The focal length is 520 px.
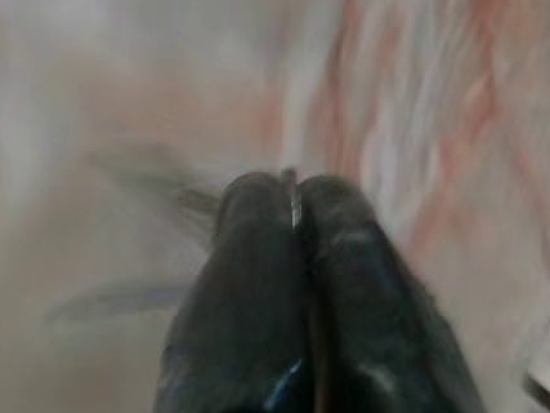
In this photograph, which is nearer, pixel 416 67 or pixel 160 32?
pixel 160 32

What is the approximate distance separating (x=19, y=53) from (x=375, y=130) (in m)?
0.160

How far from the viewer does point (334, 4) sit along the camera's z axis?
7.82 inches

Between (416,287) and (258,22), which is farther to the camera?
(258,22)

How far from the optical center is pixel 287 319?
5.8 centimetres

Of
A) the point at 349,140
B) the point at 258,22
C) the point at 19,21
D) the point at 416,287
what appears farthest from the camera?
the point at 349,140

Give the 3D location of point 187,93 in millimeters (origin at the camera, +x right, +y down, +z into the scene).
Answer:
(-28, -36, 164)

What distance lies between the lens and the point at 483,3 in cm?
27.3

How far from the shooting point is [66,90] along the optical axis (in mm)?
138

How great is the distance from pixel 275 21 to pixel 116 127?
0.231 feet

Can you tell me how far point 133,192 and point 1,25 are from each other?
2.31 inches

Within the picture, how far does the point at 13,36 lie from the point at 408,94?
182mm

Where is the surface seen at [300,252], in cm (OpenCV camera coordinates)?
(0.3, 0.6, 6.9)

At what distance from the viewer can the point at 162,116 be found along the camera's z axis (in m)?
0.159

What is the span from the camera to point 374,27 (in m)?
0.220

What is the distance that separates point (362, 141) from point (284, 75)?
6.3 centimetres

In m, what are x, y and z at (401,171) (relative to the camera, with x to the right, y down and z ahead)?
(0.065, -0.019, 0.272)

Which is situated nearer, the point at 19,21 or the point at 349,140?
the point at 19,21

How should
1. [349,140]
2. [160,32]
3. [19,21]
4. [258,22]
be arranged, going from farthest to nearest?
[349,140], [258,22], [160,32], [19,21]

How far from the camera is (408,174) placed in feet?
0.910

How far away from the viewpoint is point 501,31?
29.5 cm

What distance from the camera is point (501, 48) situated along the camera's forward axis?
0.985 ft
